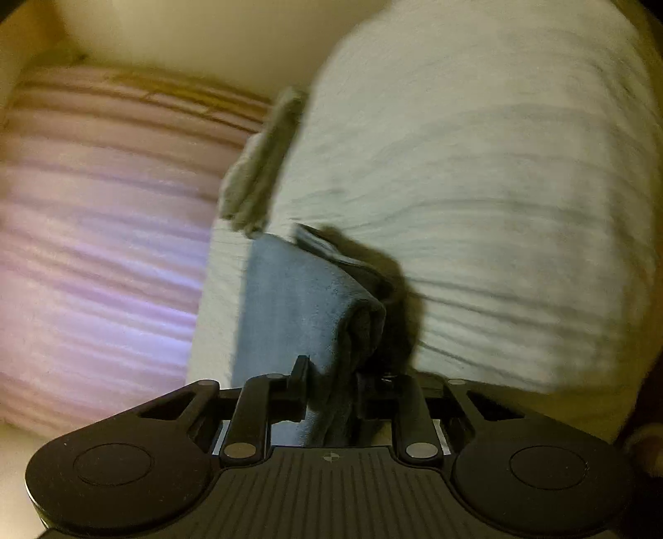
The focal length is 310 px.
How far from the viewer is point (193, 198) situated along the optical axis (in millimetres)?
1592

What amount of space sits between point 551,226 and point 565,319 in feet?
0.117

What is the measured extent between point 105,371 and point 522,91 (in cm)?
215.2

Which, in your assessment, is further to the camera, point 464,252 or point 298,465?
point 464,252

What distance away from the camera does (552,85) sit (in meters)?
0.086

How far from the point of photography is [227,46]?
1170 millimetres

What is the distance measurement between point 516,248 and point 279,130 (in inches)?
17.03

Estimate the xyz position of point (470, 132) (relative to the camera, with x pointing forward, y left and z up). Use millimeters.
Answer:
(123, -69, 72)

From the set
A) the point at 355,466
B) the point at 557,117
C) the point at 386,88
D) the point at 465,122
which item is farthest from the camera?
the point at 386,88

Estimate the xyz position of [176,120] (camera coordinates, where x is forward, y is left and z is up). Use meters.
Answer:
(1.479, 0.879, 0.960)

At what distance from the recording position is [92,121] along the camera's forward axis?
1.296 meters

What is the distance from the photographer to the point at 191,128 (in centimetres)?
151.6

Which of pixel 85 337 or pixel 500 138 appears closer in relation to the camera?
pixel 500 138

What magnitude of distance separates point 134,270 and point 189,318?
1.453 feet

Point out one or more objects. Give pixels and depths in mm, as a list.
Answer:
- bed cover [477, 187]: 116 mm
- grey-green garment [265, 166]: 471 mm

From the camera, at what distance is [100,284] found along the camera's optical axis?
1473 mm

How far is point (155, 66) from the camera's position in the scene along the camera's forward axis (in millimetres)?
1342

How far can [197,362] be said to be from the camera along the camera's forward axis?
1.004 m
